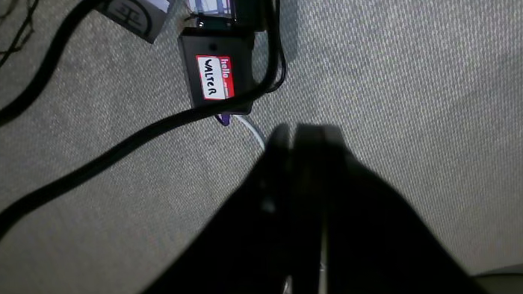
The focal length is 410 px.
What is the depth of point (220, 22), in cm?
56.0
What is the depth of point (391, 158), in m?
0.815
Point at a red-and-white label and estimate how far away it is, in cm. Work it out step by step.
Location: (214, 69)
Opposite edges: (213, 55), (218, 99)
Size in pixels = sqrt((218 - 213)^2 + (99 - 55)^2) = 44 px
Real size ≈ 6.5 cm
Distance = focal length * real size / size in pixels = 410 * 6.5 / 44 = 60.6 cm
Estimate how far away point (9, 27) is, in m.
0.636
